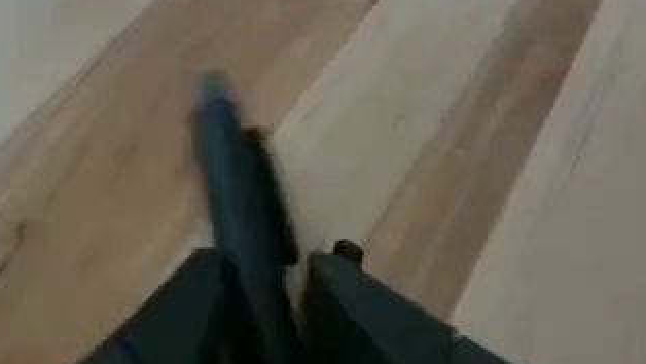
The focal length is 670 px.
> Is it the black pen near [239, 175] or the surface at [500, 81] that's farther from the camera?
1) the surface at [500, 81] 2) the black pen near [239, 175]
1
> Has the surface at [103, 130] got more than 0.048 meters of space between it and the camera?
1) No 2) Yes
2
